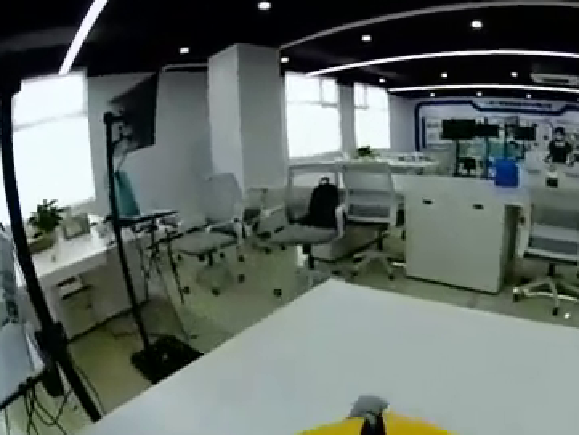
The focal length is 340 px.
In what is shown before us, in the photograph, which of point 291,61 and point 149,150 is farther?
point 291,61

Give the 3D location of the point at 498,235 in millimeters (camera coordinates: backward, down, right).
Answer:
(-2058, 90, 1445)

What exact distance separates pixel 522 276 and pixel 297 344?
100.19 inches

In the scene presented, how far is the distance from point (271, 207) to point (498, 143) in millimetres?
4005

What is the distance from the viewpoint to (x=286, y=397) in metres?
0.550

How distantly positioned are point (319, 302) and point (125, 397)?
152.1cm

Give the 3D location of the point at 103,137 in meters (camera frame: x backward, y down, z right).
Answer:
(-4.045, -1.142, -2.564)

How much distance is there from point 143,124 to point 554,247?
2.554 metres

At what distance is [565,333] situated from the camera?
1.805 ft

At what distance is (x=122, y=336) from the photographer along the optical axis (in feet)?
7.665

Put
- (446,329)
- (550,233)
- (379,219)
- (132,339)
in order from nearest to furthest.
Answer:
1. (446,329)
2. (550,233)
3. (132,339)
4. (379,219)

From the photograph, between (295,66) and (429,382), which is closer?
(429,382)

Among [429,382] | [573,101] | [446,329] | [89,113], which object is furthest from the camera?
[573,101]

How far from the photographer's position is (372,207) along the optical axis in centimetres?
267.3

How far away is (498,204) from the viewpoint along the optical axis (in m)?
2.028

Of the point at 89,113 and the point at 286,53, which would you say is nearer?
the point at 89,113

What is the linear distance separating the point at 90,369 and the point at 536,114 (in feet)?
23.352

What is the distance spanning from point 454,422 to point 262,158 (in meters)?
4.092

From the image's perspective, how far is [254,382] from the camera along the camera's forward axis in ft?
1.973

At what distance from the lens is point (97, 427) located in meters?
0.484

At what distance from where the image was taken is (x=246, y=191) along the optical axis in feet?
12.540

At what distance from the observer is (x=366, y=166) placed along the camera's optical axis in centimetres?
266.9

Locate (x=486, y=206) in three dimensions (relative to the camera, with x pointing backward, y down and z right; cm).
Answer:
(-208.7, -11.3, 135.7)
